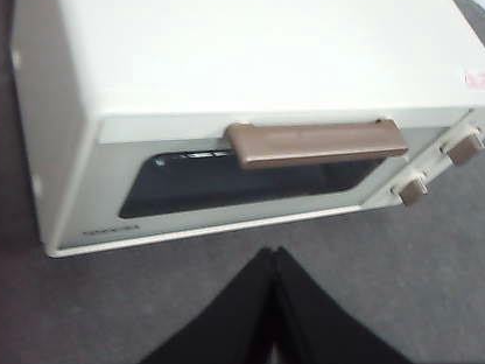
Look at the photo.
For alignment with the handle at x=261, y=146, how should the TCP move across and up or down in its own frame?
Left: 0.3 in; down: 1.2 in.
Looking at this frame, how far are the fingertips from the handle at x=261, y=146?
Roughly 7.6 in.
